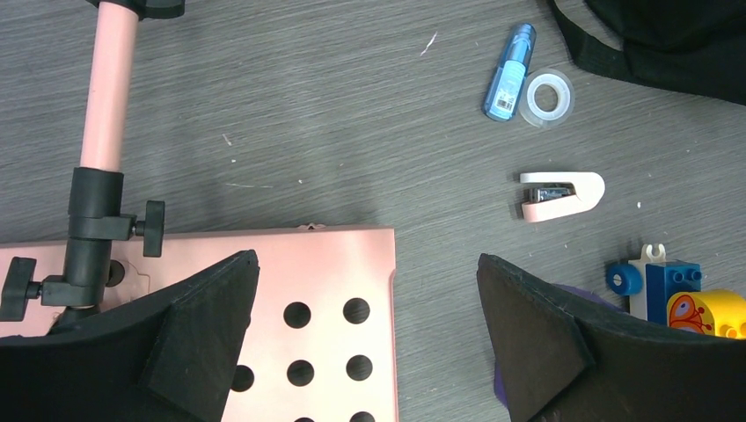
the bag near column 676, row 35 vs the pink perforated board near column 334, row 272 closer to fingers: The pink perforated board.
